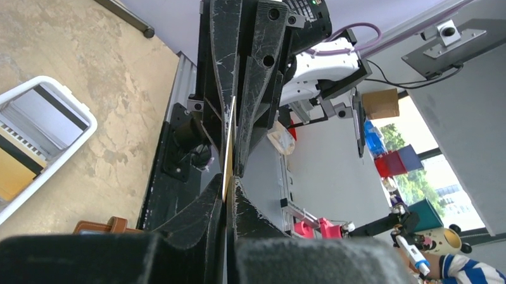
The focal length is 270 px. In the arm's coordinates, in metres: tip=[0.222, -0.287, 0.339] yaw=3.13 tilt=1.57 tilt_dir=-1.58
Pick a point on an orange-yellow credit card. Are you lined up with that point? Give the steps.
Orange-yellow credit card: pixel (227, 152)
Spot straight below the gripper: (2, 279)
Offset right in the image ≈ -0.002 m
Offset up in the image ≈ 0.016 m
Image right, in the arm's axes = (cos(yaw), sin(yaw)) = (cos(3.13), sin(3.13)) = (-1.000, 0.012)
Image up, in the arm's axes = (-sin(yaw), cos(yaw)) = (-0.012, -1.000)
Move = offset right × image right + offset up × image up = -0.002 × (-1.000, 0.012) + 0.016 × (-0.012, -1.000) = (0.002, -0.016) m
Target = tip + move = (0.222, -0.287) + (0.002, -0.016) = (0.224, -0.303) m
Distance to move = √(0.002² + (-0.016)²) = 0.016 m
Lined up (within 0.02 m)? 0.016 < 0.02, so yes
